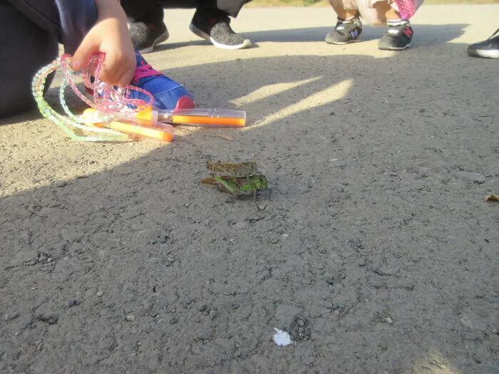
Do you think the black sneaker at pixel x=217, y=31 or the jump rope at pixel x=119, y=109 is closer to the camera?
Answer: the jump rope
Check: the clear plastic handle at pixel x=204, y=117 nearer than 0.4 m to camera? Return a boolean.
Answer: false
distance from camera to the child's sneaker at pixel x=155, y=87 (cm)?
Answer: 95.8 cm
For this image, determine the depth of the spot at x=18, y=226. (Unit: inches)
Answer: 27.7 in
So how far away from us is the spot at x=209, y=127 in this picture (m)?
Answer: 0.928 m
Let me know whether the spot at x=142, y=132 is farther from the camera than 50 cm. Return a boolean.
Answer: true
